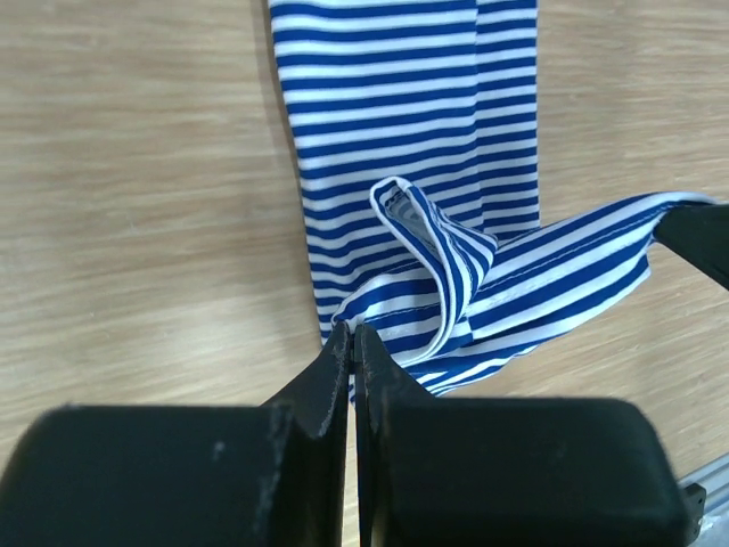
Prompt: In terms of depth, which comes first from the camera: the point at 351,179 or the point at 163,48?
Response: point at 163,48

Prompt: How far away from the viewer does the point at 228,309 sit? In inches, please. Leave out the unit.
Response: 8.7

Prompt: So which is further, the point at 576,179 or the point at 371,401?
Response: point at 576,179

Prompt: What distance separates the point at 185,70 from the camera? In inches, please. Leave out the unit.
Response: 7.4

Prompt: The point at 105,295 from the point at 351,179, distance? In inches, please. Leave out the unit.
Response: 4.9

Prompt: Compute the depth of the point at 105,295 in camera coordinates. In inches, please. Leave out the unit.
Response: 7.8

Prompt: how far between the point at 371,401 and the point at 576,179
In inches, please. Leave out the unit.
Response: 10.7

